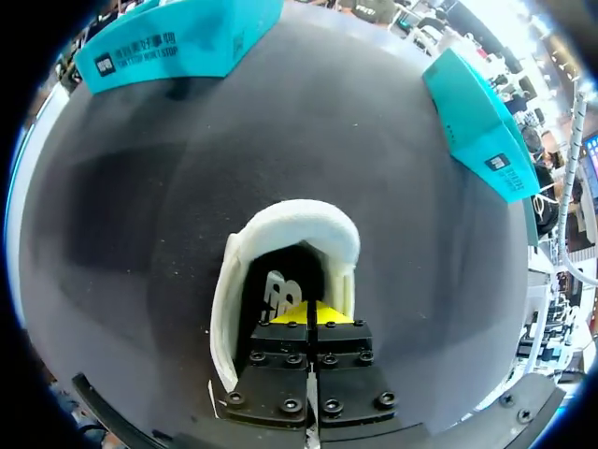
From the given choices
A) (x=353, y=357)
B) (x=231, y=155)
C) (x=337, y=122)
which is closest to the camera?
(x=353, y=357)

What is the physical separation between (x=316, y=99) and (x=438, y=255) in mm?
278

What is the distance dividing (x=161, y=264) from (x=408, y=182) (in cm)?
31.2

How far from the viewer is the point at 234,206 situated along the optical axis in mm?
178

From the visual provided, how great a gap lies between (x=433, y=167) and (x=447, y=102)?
0.202 m

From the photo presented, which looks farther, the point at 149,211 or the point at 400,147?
the point at 400,147

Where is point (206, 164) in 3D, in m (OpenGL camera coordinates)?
(-0.112, 0.069, -0.176)

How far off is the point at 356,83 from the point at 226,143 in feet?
0.784

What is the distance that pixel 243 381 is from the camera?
0.164 feet

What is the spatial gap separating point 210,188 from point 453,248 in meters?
0.340

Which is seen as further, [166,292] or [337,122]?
[337,122]

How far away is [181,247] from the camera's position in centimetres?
15.7

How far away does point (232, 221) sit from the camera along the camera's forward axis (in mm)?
175

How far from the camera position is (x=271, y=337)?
0.072 metres

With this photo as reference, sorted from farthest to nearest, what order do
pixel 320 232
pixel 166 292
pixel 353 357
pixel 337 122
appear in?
pixel 337 122 > pixel 166 292 > pixel 320 232 > pixel 353 357

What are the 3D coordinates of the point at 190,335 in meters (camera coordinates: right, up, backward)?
(-0.119, -0.102, -0.144)

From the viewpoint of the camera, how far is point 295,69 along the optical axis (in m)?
0.232

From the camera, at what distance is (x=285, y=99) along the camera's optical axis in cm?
21.5

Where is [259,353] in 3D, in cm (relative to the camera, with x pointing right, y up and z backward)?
(-2.2, -5.0, -6.6)

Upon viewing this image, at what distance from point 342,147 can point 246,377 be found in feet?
0.777

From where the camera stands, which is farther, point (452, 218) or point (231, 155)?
point (452, 218)

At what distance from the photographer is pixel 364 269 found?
203mm

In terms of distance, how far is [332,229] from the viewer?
95 mm
